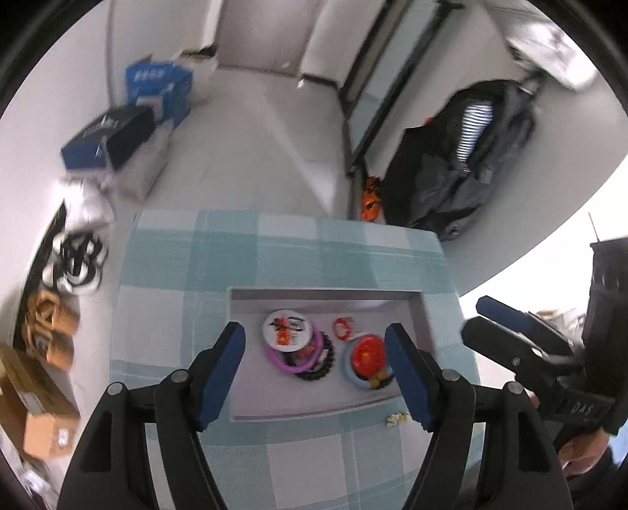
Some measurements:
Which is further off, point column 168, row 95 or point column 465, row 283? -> The more distant is point column 168, row 95.
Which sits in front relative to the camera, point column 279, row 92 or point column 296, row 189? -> Point column 296, row 189 is the nearer one.
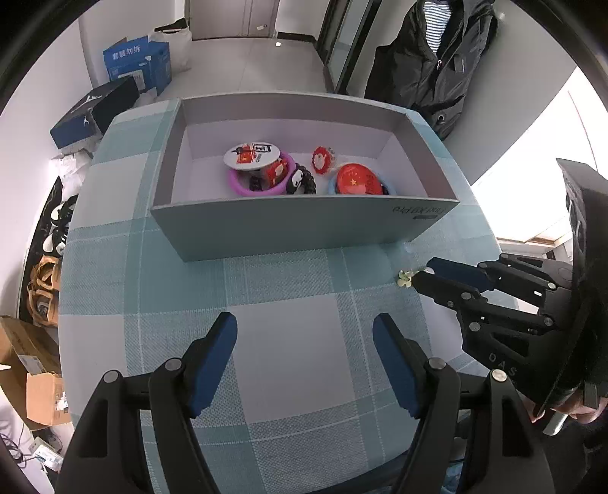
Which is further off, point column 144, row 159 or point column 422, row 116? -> The more distant is point column 422, row 116.
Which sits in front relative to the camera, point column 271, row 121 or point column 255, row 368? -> Point column 255, row 368 is the nearer one.
